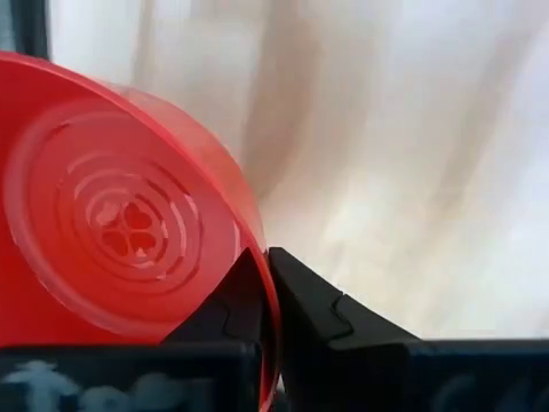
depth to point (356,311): 7.2 centimetres.
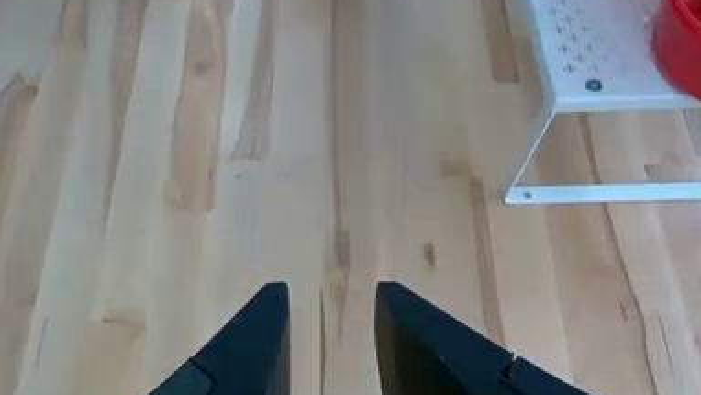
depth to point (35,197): 47.9 centimetres.
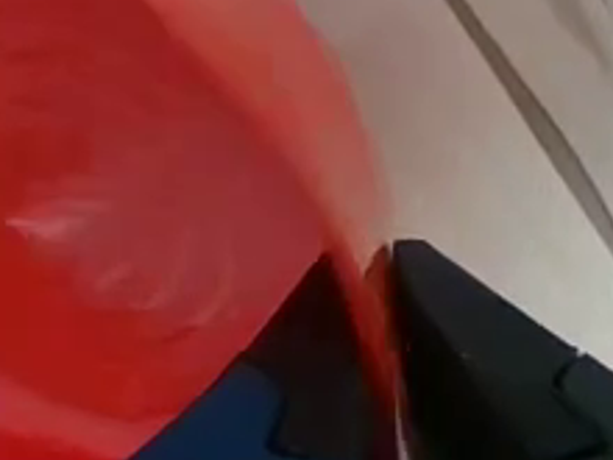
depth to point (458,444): 8.1 centimetres.
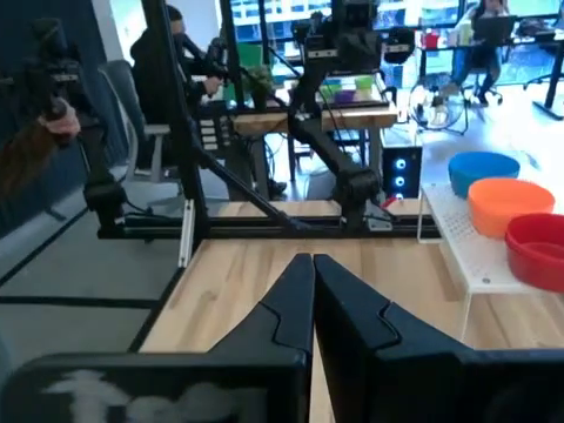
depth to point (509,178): 63.4 centimetres.
